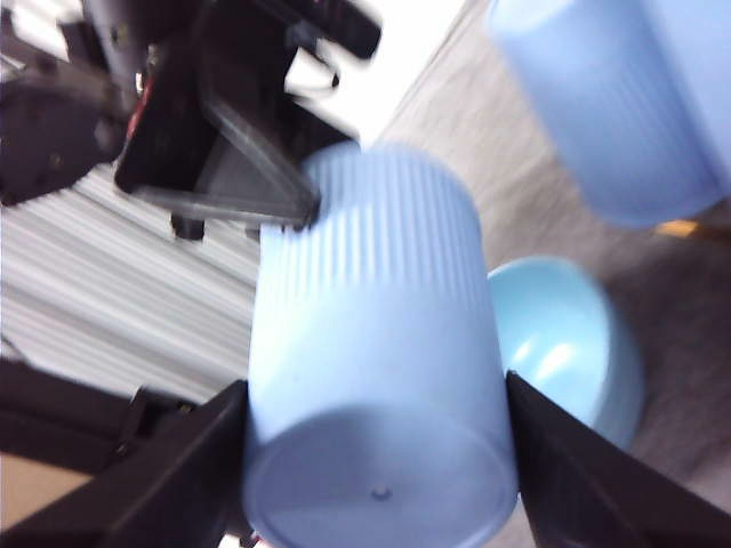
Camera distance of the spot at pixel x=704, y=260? 9.7 in
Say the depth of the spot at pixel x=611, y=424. 8.2 in
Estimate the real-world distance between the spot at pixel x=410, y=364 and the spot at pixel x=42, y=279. 48.2 in
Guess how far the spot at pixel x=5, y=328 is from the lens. 44.1 in
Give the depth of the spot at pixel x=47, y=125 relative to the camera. 9.5 in
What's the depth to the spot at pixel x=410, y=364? 3.7 in
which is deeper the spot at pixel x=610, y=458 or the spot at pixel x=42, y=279 The spot at pixel x=42, y=279
